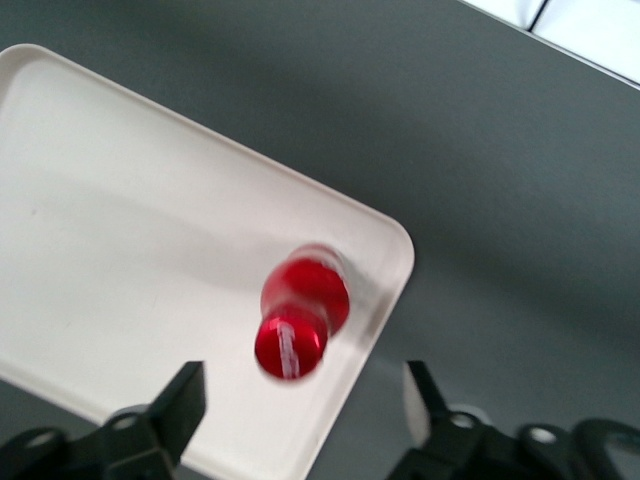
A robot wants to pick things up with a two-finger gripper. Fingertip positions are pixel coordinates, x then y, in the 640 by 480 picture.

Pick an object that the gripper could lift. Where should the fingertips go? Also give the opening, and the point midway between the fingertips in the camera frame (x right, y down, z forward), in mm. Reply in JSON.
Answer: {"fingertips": [[246, 303], [349, 321]], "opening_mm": 58, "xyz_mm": [-15, 40, 216]}

